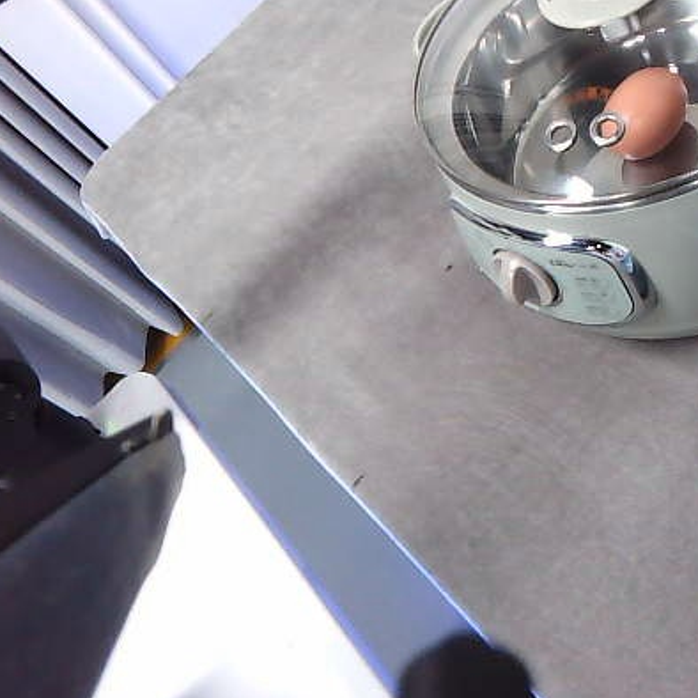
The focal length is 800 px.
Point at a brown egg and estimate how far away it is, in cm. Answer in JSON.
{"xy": [649, 101], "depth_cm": 43.8}
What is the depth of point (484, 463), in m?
0.459
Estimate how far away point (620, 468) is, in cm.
42.3
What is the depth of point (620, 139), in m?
0.443
